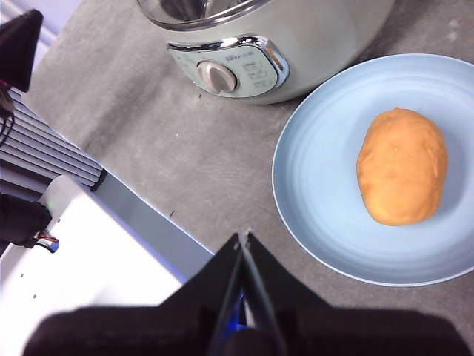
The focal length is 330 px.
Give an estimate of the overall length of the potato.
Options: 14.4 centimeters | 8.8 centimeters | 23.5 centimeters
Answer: 8.8 centimeters
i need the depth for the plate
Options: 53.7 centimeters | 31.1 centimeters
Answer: 31.1 centimeters
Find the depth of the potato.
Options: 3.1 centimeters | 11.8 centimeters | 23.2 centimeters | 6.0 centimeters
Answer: 23.2 centimeters
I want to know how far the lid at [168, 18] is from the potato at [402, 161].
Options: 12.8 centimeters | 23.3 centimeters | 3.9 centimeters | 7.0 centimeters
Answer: 23.3 centimeters
